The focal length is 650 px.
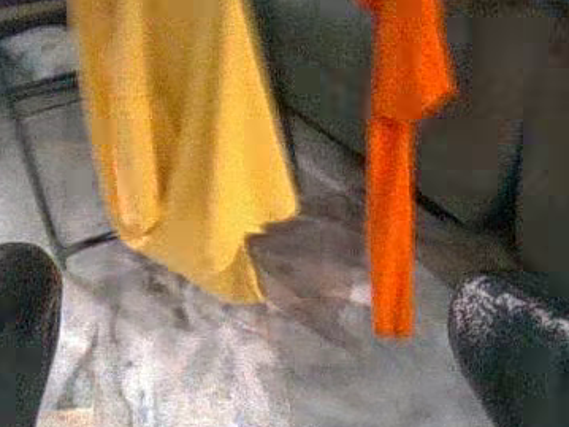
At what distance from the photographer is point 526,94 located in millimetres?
1023

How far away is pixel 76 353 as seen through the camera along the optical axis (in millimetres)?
982

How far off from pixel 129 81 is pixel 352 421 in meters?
0.555

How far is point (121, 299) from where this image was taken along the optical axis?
108.4cm

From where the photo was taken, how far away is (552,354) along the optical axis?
78 mm

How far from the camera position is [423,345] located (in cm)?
103.5

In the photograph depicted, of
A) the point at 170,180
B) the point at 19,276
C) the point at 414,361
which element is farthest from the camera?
the point at 414,361

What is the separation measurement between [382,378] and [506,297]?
929mm

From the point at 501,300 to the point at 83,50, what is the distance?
2.420ft

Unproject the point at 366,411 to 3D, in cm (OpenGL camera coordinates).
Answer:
(11.7, -28.5, -92.9)

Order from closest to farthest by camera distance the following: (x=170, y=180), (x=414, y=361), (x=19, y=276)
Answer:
(x=19, y=276) < (x=170, y=180) < (x=414, y=361)

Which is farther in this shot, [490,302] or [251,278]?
[251,278]

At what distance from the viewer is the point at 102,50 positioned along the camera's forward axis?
738mm

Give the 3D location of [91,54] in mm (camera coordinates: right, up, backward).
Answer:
(-226, 185, -744)

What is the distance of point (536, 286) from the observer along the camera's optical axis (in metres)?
0.083

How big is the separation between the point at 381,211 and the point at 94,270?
532 millimetres

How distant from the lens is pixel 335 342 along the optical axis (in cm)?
103.1

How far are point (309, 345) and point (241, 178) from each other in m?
0.365

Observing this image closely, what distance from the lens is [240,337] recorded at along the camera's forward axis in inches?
40.54

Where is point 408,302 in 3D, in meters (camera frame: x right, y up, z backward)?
(0.174, -0.127, -0.932)

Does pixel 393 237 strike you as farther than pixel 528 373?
Yes

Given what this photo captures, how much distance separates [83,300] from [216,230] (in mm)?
403

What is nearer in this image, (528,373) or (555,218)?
(528,373)
